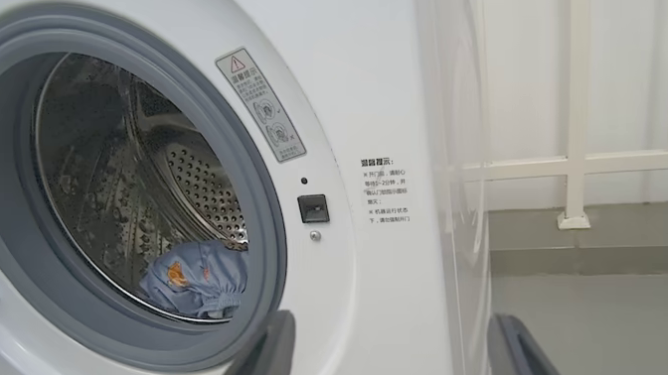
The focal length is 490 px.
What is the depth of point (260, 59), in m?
0.317
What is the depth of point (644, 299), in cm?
97.2
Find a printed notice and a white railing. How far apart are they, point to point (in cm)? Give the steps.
Printed notice: pixel (388, 200), depth ≈ 32.3 cm
White railing: pixel (666, 159), depth ≈ 100.1 cm
Gap across the image ≈ 60.8 cm
Depth gap = 100.1 − 32.3 = 67.8 cm
Total distance = √(gap across the image² + depth gap²) = √(60.8² + 67.8²) = 91.1 cm
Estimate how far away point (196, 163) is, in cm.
72.0
